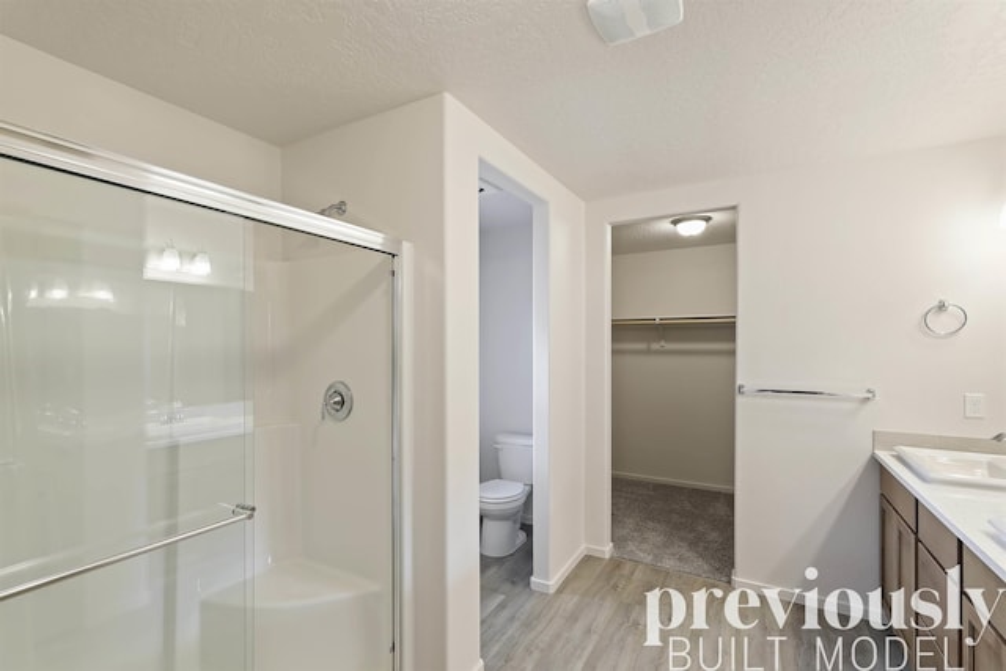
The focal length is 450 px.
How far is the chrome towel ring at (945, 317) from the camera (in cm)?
214.1
